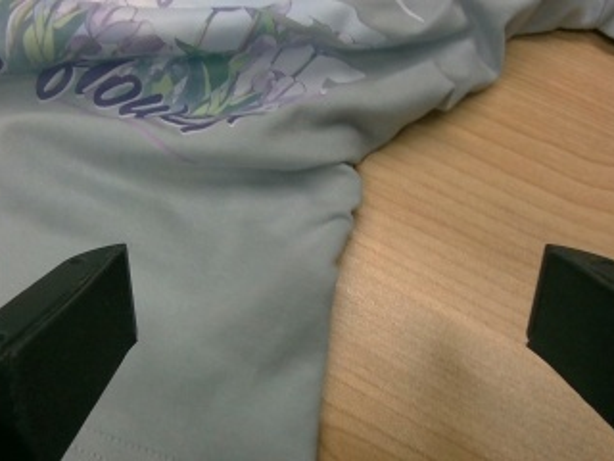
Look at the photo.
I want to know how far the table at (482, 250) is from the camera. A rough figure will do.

14 cm

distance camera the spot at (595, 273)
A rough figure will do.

8 cm

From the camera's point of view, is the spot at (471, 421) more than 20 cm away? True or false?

false

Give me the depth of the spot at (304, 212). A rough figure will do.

14 cm

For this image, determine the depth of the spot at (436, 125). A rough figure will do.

16 cm

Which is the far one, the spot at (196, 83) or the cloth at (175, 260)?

the spot at (196, 83)

